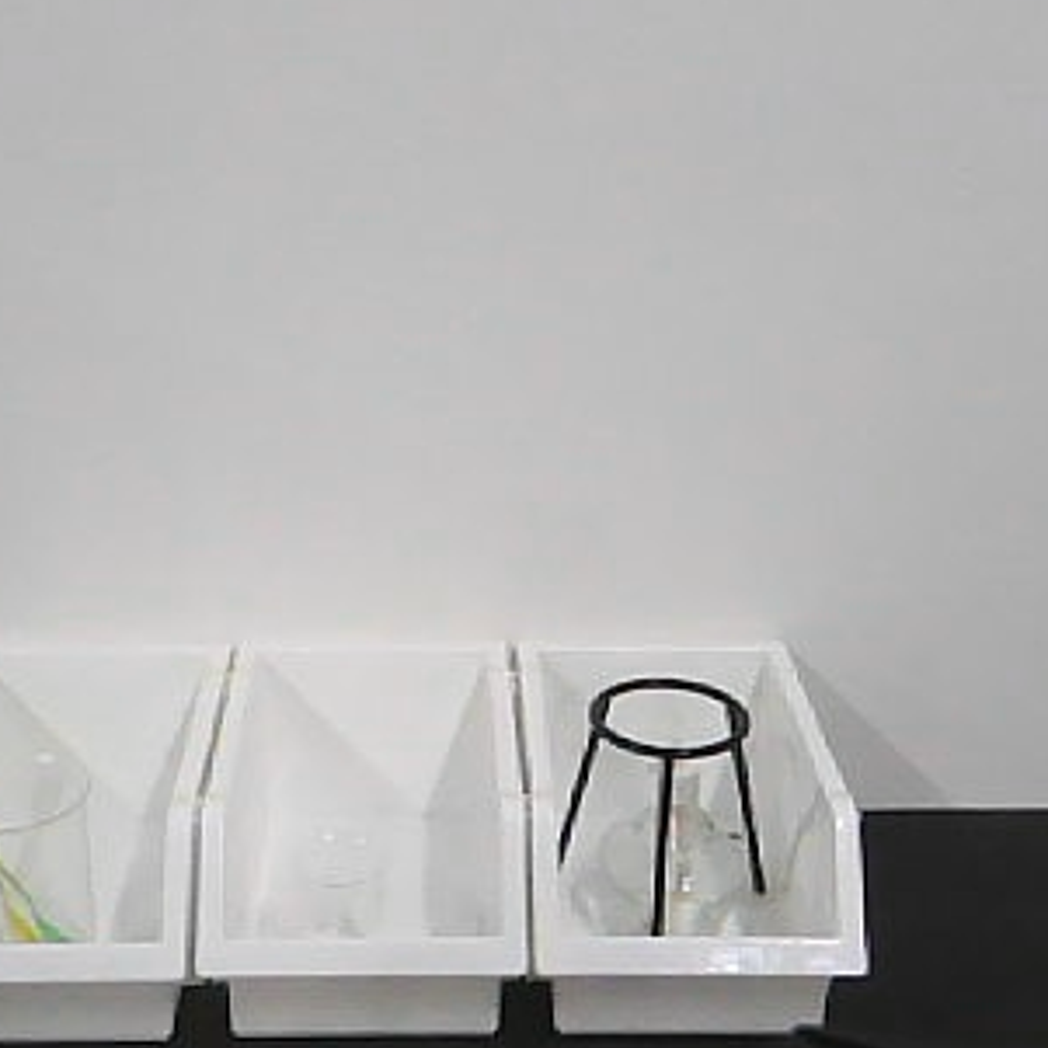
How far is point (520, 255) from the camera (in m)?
0.893
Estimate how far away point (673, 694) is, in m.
0.975
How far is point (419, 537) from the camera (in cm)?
95.8
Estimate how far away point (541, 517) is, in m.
0.949
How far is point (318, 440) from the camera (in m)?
0.933
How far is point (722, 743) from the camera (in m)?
0.980
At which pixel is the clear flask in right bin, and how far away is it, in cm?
(614, 879), 94.1 cm
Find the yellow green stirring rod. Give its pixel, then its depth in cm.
(26, 910), 90.3 cm
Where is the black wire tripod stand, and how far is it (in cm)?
(604, 732), 98.0 cm
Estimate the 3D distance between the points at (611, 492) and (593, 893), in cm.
22.1
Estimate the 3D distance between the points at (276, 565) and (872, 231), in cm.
36.6
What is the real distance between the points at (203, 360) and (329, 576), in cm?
13.8
